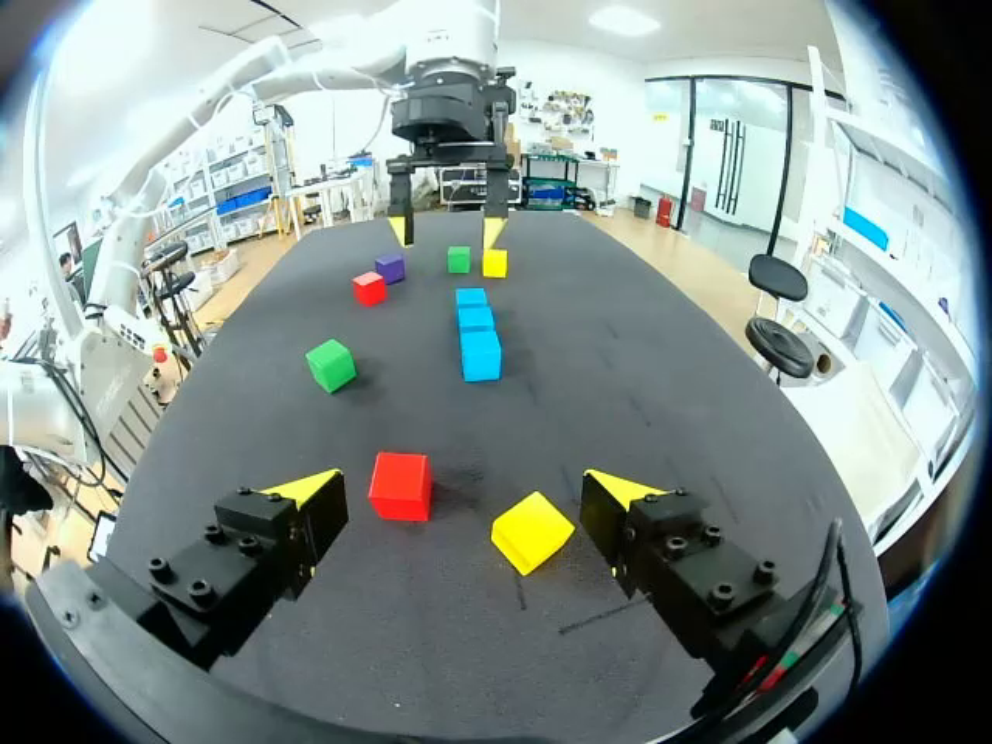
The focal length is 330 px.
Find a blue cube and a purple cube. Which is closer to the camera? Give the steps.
Blue cube: at (481, 344), depth ≈ 26.5 cm
Purple cube: at (391, 267), depth ≈ 41.5 cm
Comparison: 26.5 < 41.5
Closer: blue cube
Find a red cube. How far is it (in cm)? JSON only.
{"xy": [400, 476], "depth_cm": 17.0}
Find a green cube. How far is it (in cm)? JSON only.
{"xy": [332, 365], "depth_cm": 25.2}
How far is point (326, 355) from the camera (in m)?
0.254
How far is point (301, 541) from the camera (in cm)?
6.6
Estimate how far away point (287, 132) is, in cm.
289.7
